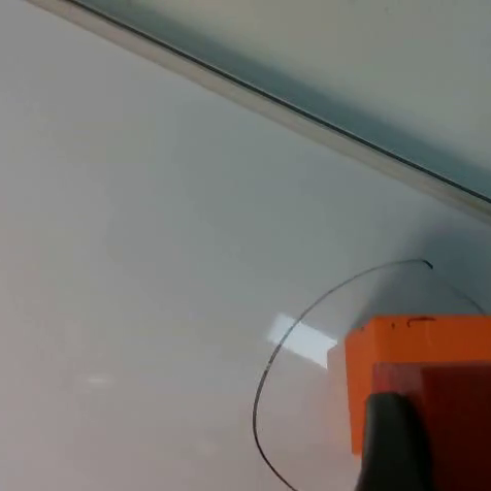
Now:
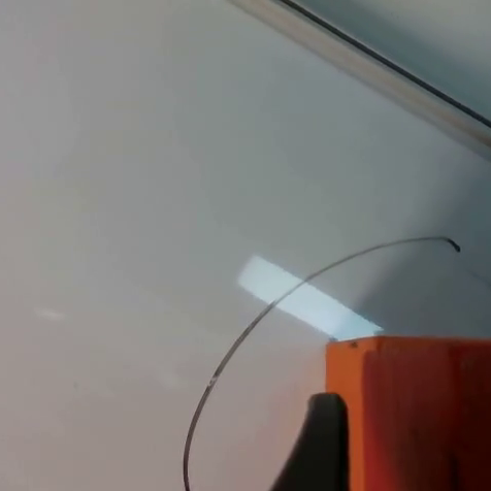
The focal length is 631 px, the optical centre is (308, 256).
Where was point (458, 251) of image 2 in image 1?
[431, 268]
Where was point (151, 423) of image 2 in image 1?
[222, 401]
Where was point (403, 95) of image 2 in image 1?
[382, 164]
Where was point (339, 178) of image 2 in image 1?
[341, 224]
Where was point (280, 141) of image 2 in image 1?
[297, 202]
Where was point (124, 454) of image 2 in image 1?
[205, 423]
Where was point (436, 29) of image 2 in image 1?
[402, 116]
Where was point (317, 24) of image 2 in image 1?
[317, 120]
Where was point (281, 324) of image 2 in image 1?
[307, 328]
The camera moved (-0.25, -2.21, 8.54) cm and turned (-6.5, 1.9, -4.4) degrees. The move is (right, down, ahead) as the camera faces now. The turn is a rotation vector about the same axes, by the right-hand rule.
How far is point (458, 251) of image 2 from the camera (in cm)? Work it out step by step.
In image 1: (431, 268)
Lens distortion: small
Corrected for the turn = (431, 268) rotated by (6.5, -1.9, 4.4) degrees = (411, 205)
Parallax in x = 411 - 458 = -47 px
Pixels from centre = 411 - 308 = 103 px
Depth = (focal length × move right - pixels from centre × move ahead) / parallax = (631 × (-0.25) - 103 × 8.54) / (-47) = (-157.75 - 879.62) / (-47) = -1037.37 / (-47) = 22.1 cm
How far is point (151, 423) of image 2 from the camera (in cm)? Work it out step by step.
In image 1: (222, 401)
Lens distortion: small
Corrected for the turn = (222, 401) rotated by (6.5, -1.9, 4.4) degrees = (194, 320)
Parallax in y = 320 - 423 = -103 px
Pixels from centre = 320 - 256 = 64 px
Depth = (focal length × move down - pixels from centre × move ahead) / parallax = (631 × (-2.21) - 64 × 8.54) / (-103) = (-1394.51 - 546.56) / (-103) = -1941.07 / (-103) = 18.8 cm
